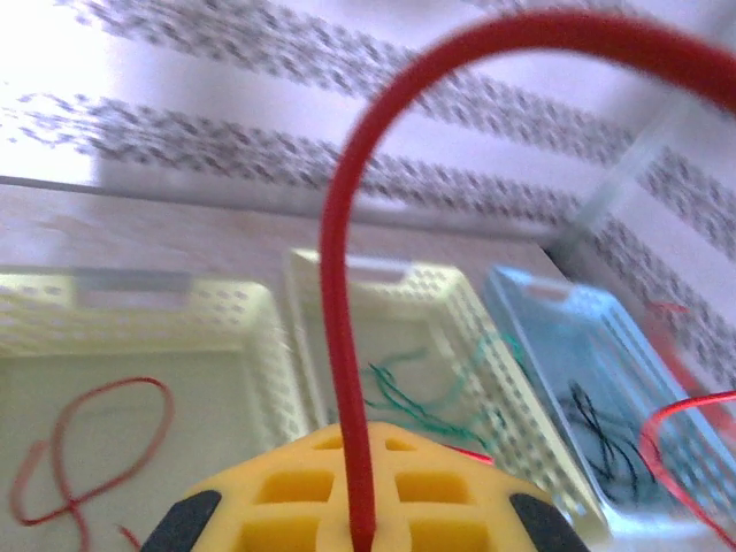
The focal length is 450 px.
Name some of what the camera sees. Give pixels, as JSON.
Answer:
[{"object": "green cable", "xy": [403, 397]}, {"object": "red cable", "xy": [334, 265]}, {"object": "black cable", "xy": [600, 439]}]

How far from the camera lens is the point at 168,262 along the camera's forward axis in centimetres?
46.6

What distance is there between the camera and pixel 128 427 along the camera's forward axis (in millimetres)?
333

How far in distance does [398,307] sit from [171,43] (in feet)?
1.175

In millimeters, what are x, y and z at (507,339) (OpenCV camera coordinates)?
(155, 63, 476)

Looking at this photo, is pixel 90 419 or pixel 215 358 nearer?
pixel 90 419

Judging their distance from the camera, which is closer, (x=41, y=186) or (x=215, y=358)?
(x=215, y=358)

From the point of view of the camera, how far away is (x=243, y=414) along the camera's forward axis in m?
0.374

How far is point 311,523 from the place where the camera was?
0.059m

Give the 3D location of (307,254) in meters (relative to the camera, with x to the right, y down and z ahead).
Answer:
(-0.050, -0.024, 0.434)

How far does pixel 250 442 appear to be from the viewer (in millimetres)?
359

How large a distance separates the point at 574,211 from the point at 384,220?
0.377 m

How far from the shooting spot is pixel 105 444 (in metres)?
0.318

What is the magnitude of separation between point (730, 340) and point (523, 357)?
15.69 inches

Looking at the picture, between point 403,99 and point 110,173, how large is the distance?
55.2cm

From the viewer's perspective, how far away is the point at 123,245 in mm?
461

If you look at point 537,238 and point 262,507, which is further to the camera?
point 537,238

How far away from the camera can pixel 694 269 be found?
2.214 ft
